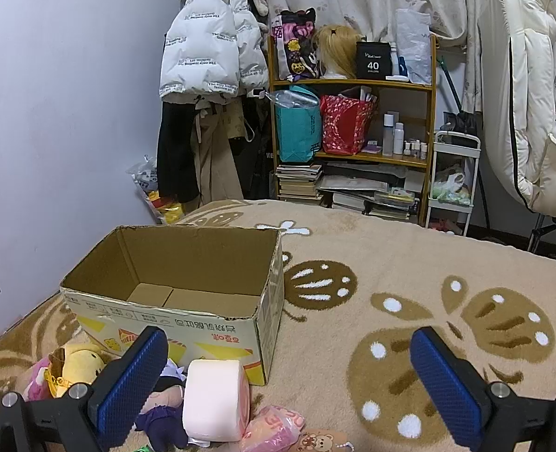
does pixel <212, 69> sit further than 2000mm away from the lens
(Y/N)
N
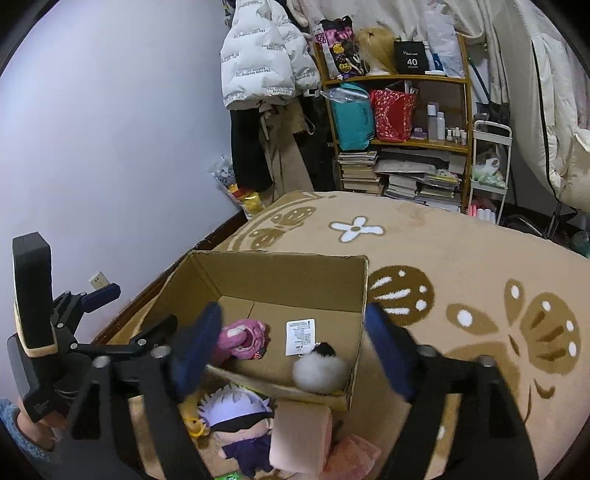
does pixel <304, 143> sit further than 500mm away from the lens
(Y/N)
Y
